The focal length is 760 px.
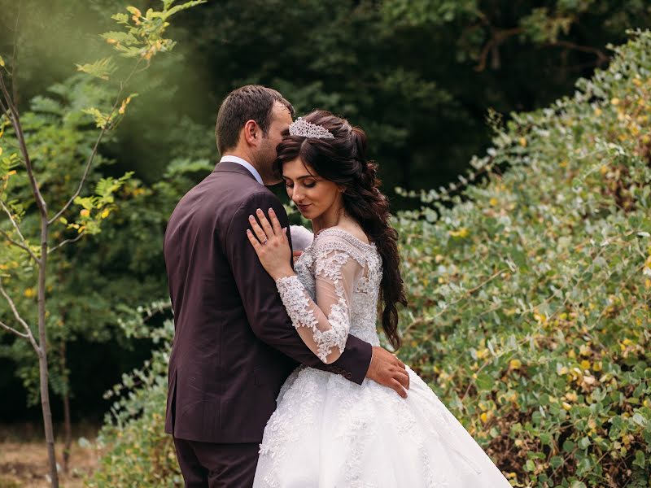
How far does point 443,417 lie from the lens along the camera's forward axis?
9.06 feet

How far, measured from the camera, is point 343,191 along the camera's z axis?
279 centimetres

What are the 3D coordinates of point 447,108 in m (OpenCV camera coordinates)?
(1.60, -1.77, 9.96)

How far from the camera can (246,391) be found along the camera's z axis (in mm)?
2512

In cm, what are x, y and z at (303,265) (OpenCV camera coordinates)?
(-8, 8, 268)

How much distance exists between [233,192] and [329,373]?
71cm

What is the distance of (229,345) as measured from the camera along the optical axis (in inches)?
99.0

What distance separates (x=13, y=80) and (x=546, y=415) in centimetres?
285

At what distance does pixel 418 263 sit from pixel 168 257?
88.1 inches

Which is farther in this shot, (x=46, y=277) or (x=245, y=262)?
(x=46, y=277)

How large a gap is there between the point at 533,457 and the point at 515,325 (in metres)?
0.94

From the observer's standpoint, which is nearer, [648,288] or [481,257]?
[648,288]

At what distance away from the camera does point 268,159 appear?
2839 mm

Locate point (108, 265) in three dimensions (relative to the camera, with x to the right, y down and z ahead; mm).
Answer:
(-2063, 205, 7233)

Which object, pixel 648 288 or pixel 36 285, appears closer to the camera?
pixel 648 288

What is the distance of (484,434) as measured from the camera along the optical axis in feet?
11.5

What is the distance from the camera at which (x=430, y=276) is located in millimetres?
4547

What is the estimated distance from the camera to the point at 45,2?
433 centimetres

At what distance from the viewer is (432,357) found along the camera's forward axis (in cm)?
459

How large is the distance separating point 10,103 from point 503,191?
11.2 ft

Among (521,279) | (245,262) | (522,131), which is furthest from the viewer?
(522,131)

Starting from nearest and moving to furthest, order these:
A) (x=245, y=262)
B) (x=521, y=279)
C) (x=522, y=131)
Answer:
(x=245, y=262), (x=521, y=279), (x=522, y=131)

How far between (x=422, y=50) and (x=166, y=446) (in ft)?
23.1
